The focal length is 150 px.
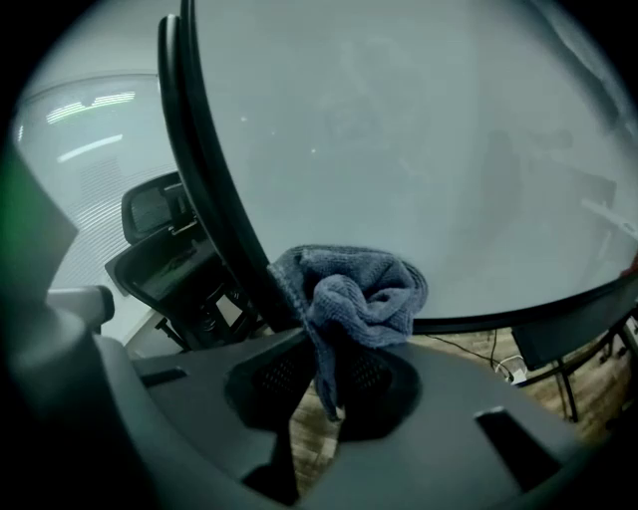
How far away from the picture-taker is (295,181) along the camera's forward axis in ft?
0.252

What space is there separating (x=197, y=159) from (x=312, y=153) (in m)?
0.085

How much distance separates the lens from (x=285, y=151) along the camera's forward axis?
68 millimetres

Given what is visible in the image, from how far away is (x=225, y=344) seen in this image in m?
0.644

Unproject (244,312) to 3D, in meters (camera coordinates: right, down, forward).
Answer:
(-0.437, 0.303, 0.734)

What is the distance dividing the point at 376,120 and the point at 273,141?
5.2 centimetres

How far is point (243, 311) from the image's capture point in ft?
2.386

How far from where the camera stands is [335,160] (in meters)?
0.066

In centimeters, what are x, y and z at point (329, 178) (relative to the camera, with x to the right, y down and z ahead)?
(0.2, -4.0, 7.2)

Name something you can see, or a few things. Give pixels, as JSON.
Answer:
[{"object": "blue-grey cloth", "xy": [354, 294]}]

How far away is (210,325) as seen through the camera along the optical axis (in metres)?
0.598

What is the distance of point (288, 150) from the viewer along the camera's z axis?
6.7cm

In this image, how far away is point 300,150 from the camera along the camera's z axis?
66mm
